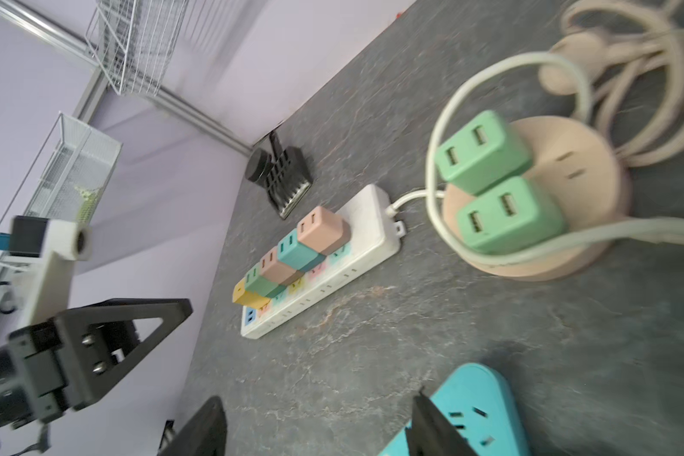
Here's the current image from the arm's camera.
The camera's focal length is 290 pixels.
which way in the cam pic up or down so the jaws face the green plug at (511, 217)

Shift up, then it points at the green plug at (511, 217).

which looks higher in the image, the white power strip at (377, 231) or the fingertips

The white power strip at (377, 231) is higher in the image.

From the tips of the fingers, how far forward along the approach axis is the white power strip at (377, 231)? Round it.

Roughly 20 cm.

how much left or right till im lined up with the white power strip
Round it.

Close to 6 cm to the right.

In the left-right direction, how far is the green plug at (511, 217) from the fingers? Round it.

That's 10 cm to the right.

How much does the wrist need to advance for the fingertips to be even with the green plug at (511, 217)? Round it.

That'd be 8 cm.

